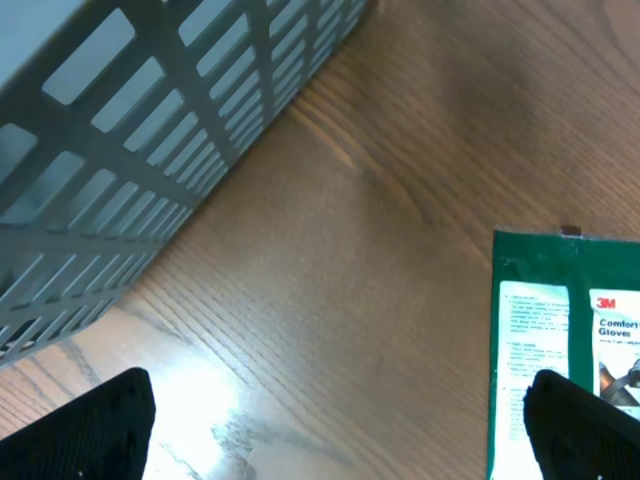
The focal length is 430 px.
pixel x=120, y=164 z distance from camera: 16 cm
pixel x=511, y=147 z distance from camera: 35 cm
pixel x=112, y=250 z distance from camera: 22 cm
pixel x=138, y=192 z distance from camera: 19 cm
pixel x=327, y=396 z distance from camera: 33 cm
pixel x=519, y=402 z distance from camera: 32 cm
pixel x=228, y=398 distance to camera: 33 cm
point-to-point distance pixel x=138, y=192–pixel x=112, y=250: 5 cm
